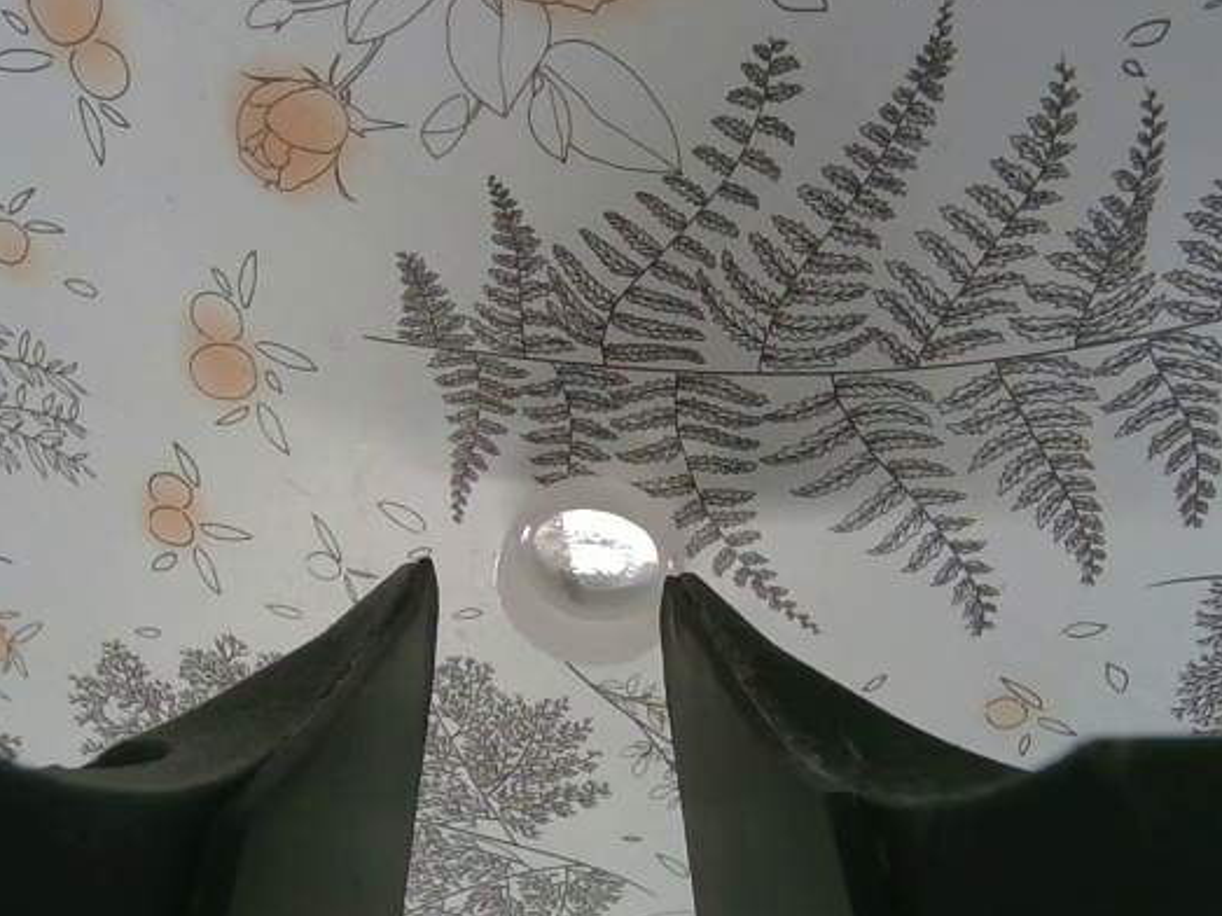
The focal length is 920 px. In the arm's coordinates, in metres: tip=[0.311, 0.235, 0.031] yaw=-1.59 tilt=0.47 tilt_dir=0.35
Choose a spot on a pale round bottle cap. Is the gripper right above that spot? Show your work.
Pale round bottle cap: at (587, 557)
Where the gripper would land: (569, 530)
Gap right in the image ≈ 0.003 m
Gap up in the image ≈ -0.006 m
Image right, in the arm's axes = (cos(yaw), sin(yaw)) = (cos(-1.59), sin(-1.59)) = (-0.019, -1.000)
Image up, in the arm's axes = (-sin(yaw), cos(yaw)) = (1.000, -0.019)
Move = gap right * image right + gap up * image up = 0.003 * (-0.019, -1.000) + (-0.006) * (1.000, -0.019) = (-0.006, -0.003) m
Goal = tip + move = (0.311, 0.235) + (-0.006, -0.003) = (0.305, 0.232) m
Distance to move = sqrt((-0.006)^2 + (-0.003)^2) = 0.007 m
Lined up (within 0.02 m)? 0.007 < 0.02, so yes
